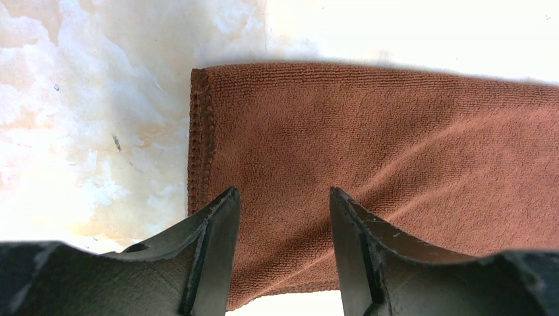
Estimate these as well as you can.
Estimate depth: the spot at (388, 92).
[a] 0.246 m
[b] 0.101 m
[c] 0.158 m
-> [c]
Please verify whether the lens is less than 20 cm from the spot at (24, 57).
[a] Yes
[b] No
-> [a]
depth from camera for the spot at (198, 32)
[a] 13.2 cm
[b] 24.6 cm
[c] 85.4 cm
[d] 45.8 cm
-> [a]
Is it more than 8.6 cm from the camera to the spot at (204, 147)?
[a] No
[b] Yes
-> [b]
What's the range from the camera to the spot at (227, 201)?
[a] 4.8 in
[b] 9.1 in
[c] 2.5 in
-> [a]
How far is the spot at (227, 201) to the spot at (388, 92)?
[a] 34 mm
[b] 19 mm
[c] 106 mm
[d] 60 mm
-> [c]
